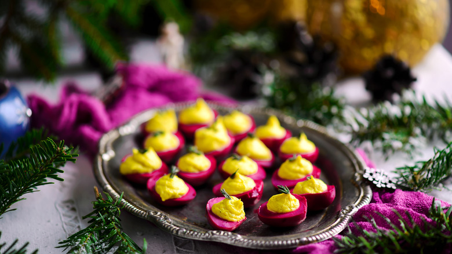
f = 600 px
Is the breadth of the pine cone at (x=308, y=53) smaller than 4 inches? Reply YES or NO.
YES
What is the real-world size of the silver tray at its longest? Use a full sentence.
The length of the silver tray is about 12 inches.
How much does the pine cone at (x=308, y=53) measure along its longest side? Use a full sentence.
A ruler laid along the pine cone at (x=308, y=53) would read about 4 inches.
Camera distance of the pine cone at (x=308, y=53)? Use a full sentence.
Measured from the camera, the pine cone at (x=308, y=53) is 34 inches away.
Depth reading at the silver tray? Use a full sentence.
From the lens, the silver tray is about 24 inches away.
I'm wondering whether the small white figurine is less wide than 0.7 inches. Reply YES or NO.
NO
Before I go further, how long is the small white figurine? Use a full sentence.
Lengthwise, the small white figurine comes in at around 3 inches.
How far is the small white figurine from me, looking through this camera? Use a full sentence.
From the viewpoint of this photo, the small white figurine is 36 inches away.
